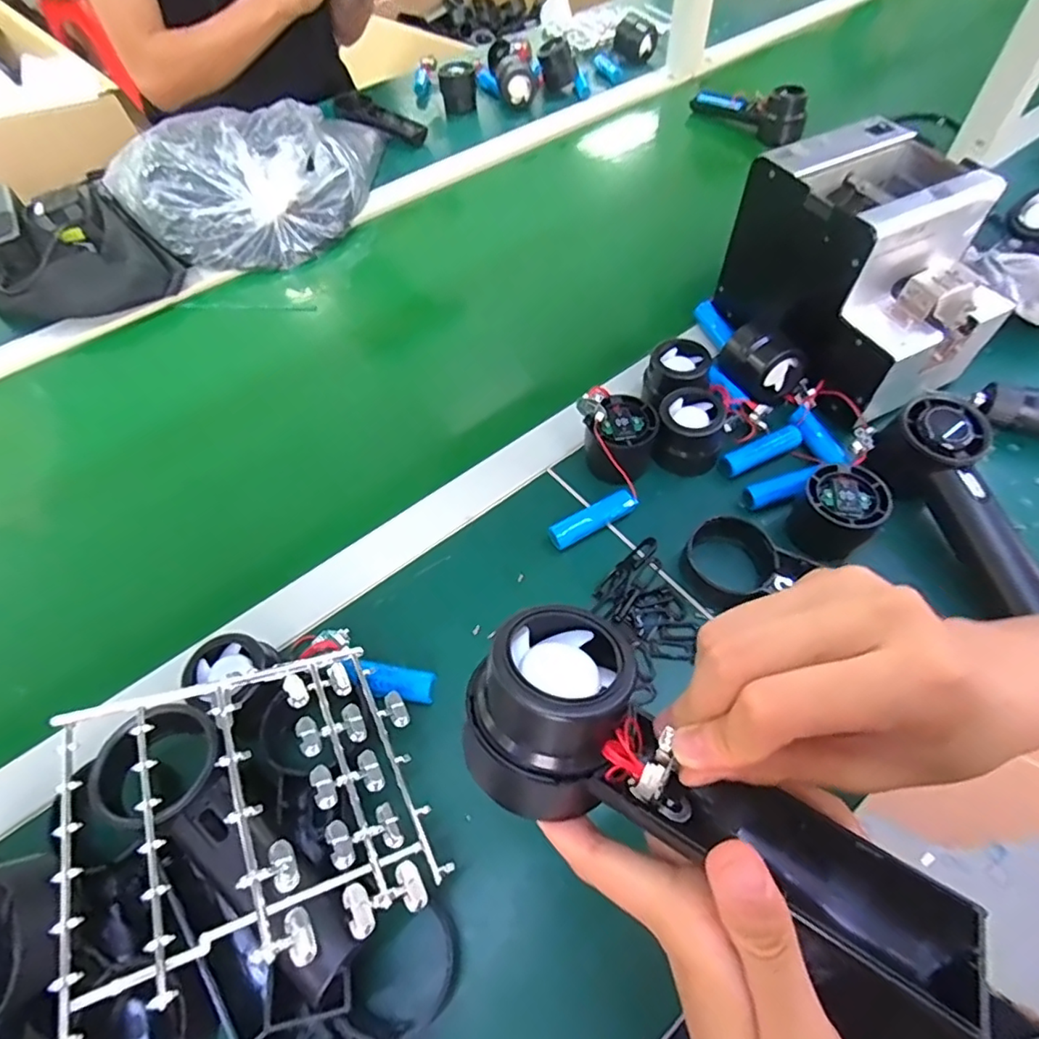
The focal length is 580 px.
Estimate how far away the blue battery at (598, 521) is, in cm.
43.4
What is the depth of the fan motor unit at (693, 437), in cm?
45.0
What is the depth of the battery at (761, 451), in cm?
45.5
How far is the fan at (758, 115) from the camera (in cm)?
77.1
